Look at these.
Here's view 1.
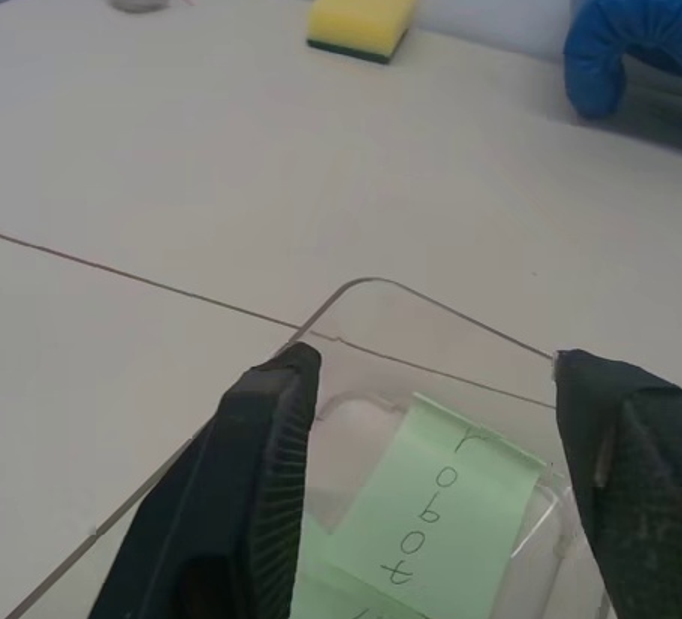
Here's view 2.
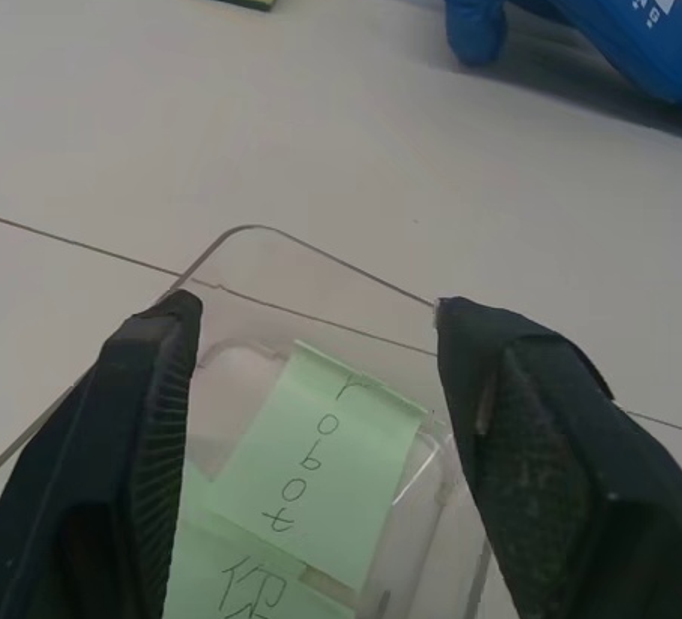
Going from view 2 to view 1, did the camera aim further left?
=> yes
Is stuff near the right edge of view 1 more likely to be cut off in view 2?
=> no
